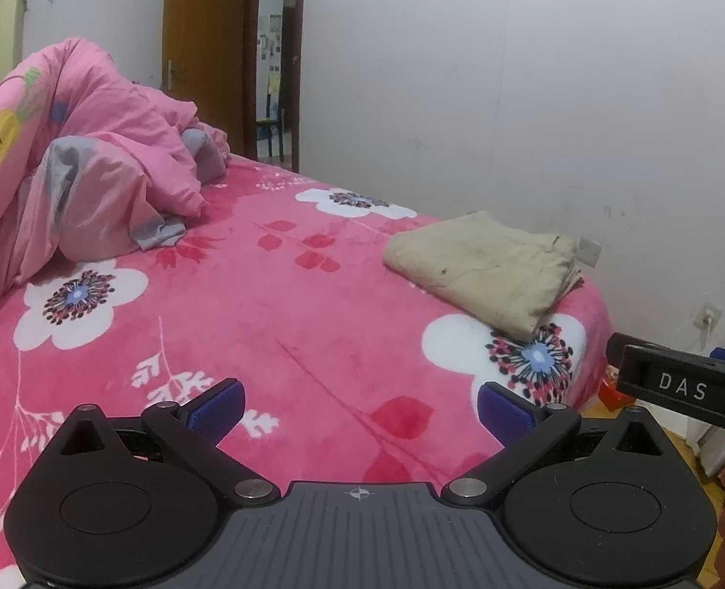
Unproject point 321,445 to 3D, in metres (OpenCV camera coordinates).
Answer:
(-0.033, 0.120, 0.268)

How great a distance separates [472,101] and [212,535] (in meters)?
1.475

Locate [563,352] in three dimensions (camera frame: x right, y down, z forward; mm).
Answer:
(240, 68, 382)

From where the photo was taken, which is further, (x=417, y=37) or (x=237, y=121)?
(x=237, y=121)

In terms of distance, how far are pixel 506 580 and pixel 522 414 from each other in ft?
0.240

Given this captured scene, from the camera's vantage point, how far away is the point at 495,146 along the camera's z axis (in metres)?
1.223

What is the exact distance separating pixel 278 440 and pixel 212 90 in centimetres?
258.6

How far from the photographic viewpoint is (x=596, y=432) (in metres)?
0.080

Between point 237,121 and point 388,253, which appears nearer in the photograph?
point 388,253

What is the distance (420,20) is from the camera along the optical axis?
1193 millimetres

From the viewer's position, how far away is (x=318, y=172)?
2037 millimetres

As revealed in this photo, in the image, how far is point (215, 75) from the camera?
6.758ft

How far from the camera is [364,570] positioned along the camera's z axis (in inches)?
1.63

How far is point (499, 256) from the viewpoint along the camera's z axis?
0.487m

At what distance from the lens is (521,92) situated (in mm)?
1057

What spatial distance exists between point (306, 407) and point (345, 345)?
91 millimetres

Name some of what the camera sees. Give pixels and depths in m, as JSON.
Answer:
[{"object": "heaped pink quilt", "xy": [93, 173], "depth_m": 0.432}, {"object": "folded beige garment", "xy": [485, 267], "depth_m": 0.459}, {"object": "pink bed", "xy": [273, 318], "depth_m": 0.416}]

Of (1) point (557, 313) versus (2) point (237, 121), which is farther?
(2) point (237, 121)
